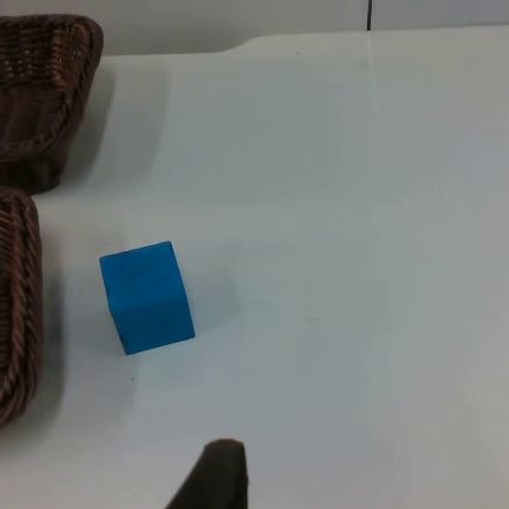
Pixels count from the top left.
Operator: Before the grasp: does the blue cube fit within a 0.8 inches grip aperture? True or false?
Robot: false
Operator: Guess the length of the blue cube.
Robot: 2.7 inches
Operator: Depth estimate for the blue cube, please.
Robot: 17.4 inches
